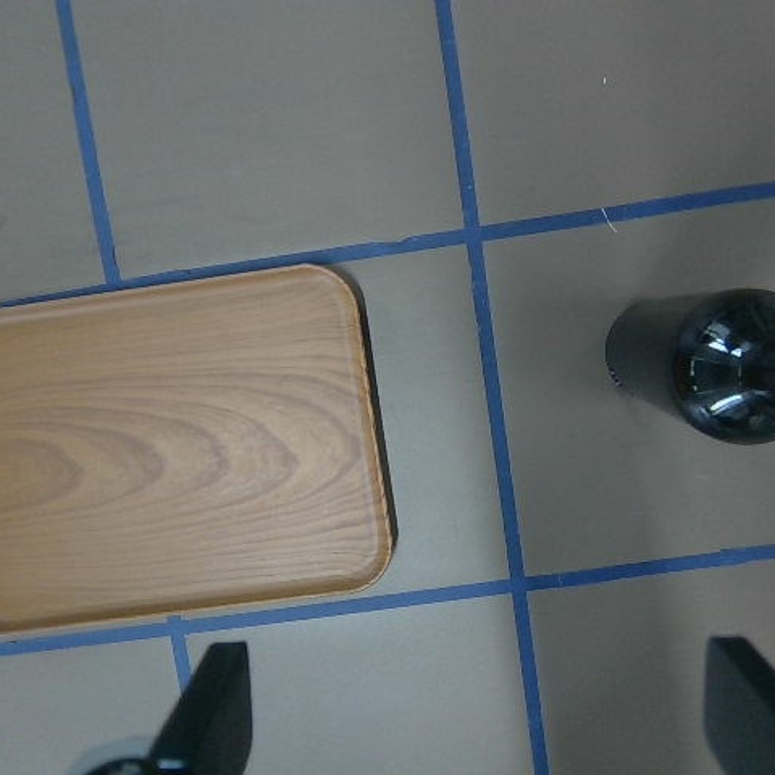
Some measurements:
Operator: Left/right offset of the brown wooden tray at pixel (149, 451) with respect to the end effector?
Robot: Left: 19.7 cm
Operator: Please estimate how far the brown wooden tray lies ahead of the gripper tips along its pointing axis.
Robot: 35.1 cm
